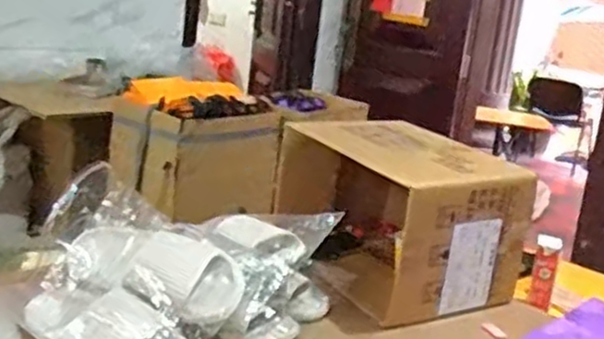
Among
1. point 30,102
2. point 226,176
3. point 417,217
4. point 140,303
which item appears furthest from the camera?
point 30,102

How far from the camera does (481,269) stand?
3.728 feet

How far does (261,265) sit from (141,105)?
4.025ft

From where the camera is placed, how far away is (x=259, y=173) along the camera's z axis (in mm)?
2107

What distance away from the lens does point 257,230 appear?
3.623 ft

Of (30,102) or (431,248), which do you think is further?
(30,102)

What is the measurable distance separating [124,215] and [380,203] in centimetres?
46.1

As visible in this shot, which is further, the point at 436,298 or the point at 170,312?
the point at 436,298

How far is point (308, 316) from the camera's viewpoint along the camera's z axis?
3.586ft

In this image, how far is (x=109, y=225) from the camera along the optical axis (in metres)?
1.078

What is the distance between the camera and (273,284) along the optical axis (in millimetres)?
979

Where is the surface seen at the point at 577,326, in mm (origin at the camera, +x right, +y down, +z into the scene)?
(415, 237, 1058)

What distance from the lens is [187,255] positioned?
3.194 feet

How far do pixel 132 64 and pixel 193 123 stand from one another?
0.731 metres

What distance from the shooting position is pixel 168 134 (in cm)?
212.6

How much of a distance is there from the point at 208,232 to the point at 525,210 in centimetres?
50.6

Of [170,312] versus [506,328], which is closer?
[170,312]

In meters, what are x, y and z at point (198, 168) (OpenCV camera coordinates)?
(-0.297, -0.003, 2.121)

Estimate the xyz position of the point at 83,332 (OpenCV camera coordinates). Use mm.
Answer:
(-270, 202, 931)

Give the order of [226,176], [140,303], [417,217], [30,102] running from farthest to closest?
[30,102] > [226,176] > [417,217] > [140,303]

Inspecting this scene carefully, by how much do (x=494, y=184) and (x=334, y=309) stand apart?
1.038 ft

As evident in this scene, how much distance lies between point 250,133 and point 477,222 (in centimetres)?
116.9

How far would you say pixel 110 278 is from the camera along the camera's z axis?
3.188ft
